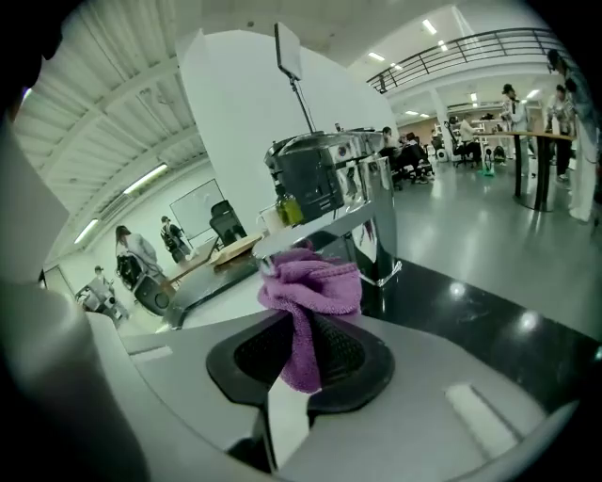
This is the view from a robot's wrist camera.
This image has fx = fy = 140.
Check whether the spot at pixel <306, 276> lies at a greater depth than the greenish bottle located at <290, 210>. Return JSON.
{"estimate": false}
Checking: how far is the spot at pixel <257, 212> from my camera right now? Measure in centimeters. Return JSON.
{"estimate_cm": 88.7}
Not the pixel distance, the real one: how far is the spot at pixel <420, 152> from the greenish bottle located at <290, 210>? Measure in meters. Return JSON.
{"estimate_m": 3.011}
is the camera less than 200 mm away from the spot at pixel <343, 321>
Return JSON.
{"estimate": true}
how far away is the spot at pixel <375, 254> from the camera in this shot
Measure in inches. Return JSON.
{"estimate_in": 5.6}
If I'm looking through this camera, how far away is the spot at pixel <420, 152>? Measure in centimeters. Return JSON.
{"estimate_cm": 188.3}
